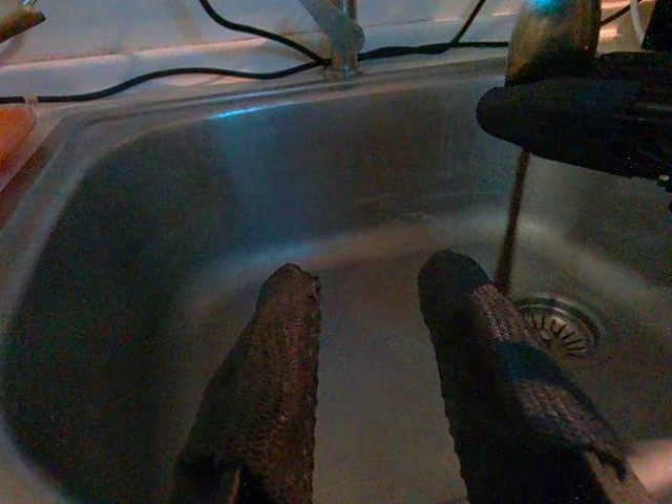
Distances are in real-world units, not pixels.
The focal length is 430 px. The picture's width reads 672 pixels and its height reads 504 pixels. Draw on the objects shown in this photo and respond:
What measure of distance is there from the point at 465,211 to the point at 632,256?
6.52 inches

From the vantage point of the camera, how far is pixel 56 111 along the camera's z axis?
0.367m

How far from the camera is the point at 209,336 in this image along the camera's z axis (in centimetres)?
35.9

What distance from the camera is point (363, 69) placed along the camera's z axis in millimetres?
440

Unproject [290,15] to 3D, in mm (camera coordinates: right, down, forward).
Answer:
(-48, -234, 413)

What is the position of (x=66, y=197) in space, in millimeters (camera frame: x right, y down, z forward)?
(-156, -31, 240)

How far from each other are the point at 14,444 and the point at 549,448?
14.6 centimetres

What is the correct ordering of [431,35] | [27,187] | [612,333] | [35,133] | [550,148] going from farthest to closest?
[431,35], [612,333], [35,133], [27,187], [550,148]

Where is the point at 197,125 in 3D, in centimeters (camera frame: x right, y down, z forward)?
(-11.7, -10.5, 34.8)

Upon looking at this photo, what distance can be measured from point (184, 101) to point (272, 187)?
0.107 metres

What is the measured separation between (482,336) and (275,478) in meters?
0.038

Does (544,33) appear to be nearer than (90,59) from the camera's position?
Yes

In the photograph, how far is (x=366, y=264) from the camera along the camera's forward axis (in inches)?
17.53

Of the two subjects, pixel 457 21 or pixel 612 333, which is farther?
pixel 457 21

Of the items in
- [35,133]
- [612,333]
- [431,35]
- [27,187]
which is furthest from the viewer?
[431,35]

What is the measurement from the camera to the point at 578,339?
38.6 centimetres

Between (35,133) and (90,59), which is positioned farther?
(90,59)

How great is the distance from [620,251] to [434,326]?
1.338 ft

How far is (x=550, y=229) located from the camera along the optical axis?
45.5 centimetres

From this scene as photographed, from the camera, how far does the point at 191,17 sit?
0.390 metres

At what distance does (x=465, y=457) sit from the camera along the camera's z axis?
2.71 inches

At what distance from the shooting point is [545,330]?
395mm

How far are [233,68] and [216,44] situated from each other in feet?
0.085
